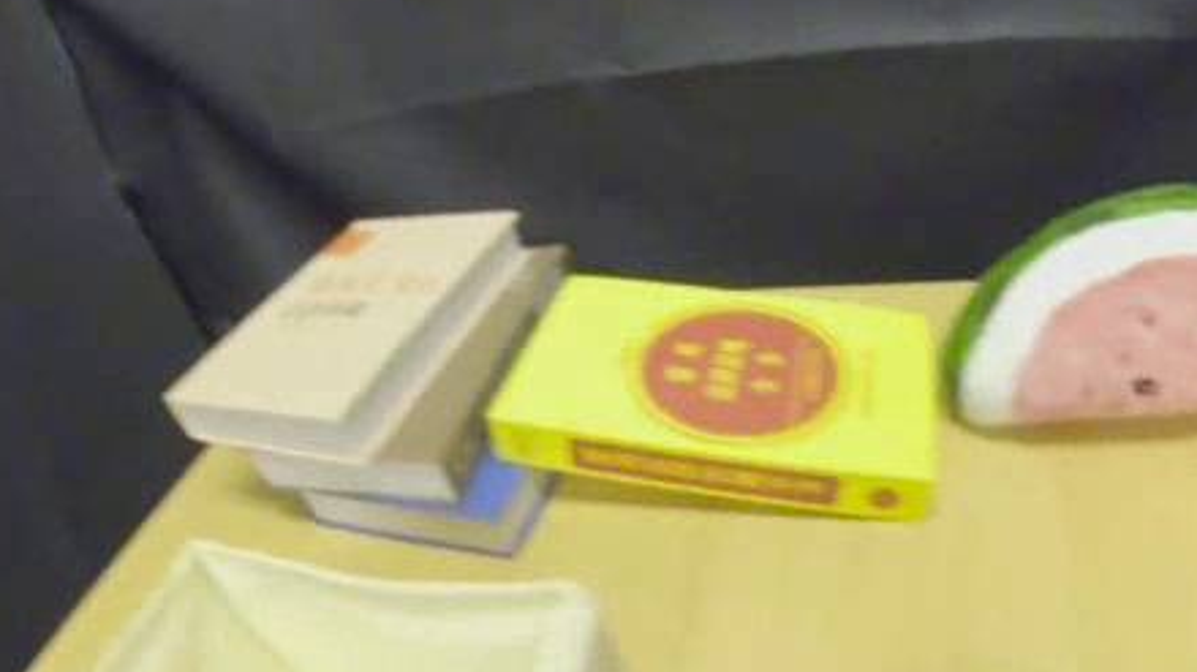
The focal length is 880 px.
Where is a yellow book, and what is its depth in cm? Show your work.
Location: (703, 390)
Edge pixels: (512, 368), (936, 419)
Span in the image = √((936 - 512)² + (419 - 368)²) = 427 px
Real span ≈ 27.2 cm
Depth = focal length · real span / span in the image = 880 · 27.2 / 427 = 56.1 cm
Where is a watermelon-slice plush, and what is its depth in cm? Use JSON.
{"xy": [1187, 303], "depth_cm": 44.2}
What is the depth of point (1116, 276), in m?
0.460
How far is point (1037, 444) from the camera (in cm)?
50.8
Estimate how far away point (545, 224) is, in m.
0.882
